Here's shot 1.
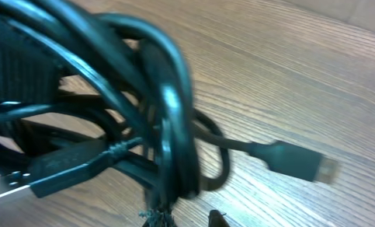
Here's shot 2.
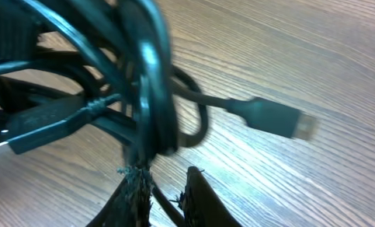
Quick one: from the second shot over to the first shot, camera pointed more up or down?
Up.
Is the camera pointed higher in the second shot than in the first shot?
No.
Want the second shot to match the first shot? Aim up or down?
Up.
